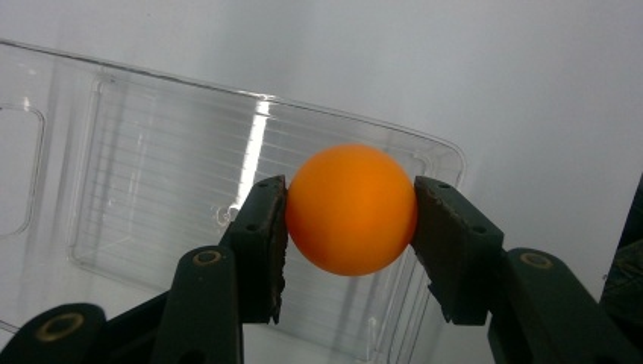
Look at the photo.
the orange ball at (351,208) z distance from camera	7.8 cm
the spot at pixel (287,28) z distance from camera	22.4 cm
the spot at pixel (567,146) z distance from camera	20.3 cm
the spot at pixel (64,126) z distance from camera	25.9 cm
the spot at pixel (208,255) z distance from camera	6.6 cm
the spot at pixel (526,35) z distance from camera	20.1 cm
the spot at pixel (575,173) depth (from camera)	20.4 cm
depth reading for the spot at pixel (297,23)	22.3 cm
